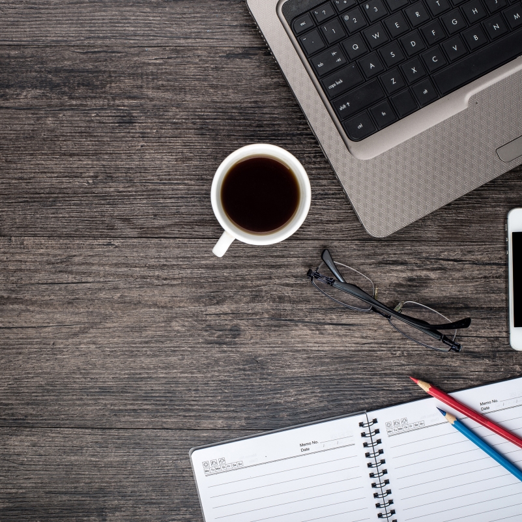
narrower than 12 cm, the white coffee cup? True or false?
true
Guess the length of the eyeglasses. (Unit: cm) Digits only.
14.2
